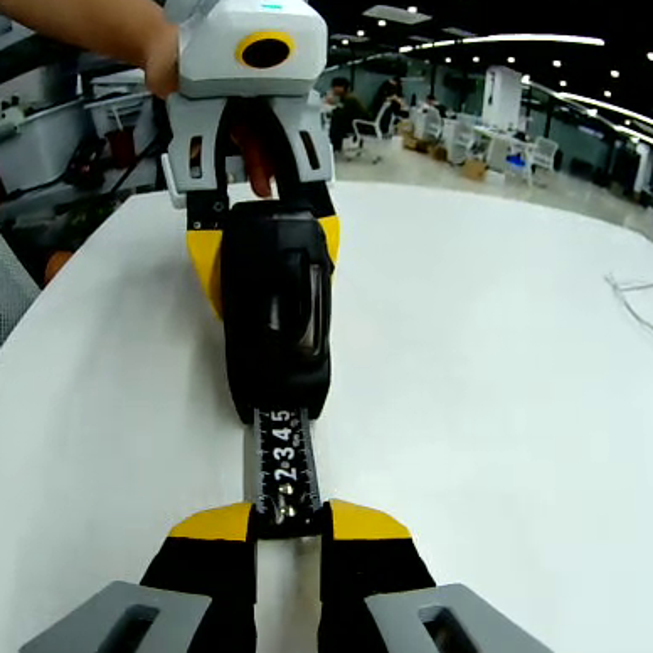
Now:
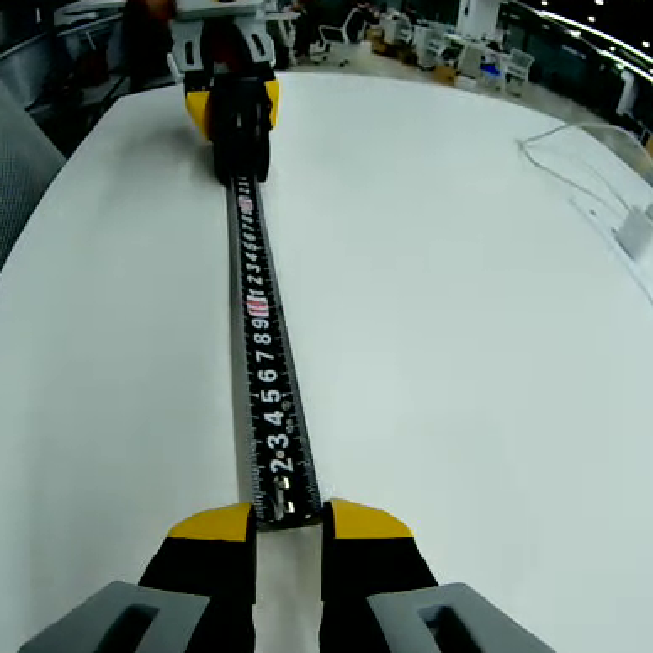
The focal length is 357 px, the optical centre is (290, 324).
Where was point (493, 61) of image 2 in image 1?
[519, 151]
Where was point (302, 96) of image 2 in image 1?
[355, 225]
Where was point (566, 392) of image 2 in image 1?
out of view
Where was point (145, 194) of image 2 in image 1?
[111, 422]
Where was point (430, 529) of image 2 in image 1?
out of view
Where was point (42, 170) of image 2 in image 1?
[5, 306]
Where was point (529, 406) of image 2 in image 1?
out of view
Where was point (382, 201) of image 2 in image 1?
[496, 458]
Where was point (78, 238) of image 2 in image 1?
[11, 486]
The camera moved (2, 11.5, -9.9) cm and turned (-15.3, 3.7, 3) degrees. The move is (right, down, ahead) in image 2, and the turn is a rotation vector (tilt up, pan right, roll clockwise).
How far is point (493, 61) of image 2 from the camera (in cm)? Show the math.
In image 1: (519, 151)
Lens distortion: too large to triangulate
Depth by eye ≈ 256.2 cm
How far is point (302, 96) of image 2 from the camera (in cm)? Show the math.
In image 1: (355, 225)
Lens distortion: too large to triangulate
Depth by eye ≈ 40.3 cm
